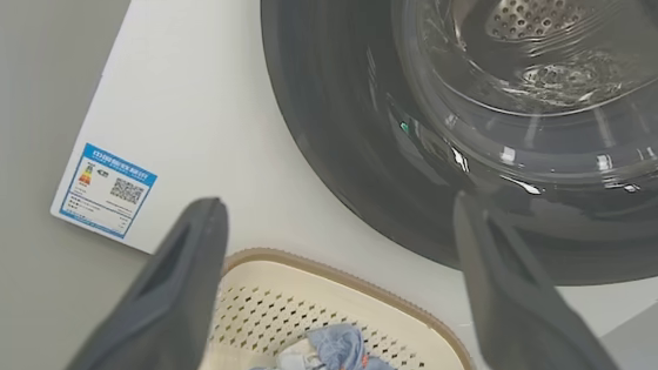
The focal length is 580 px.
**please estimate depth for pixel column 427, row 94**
~0.463 m

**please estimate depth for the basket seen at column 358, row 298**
~0.590 m

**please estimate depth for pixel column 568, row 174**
~0.504 m

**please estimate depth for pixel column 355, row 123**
~0.440 m

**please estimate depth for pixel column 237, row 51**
~0.428 m

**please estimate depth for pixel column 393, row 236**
~0.516 m

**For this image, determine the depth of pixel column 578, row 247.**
~0.509 m

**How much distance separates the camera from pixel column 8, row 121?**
~0.631 m

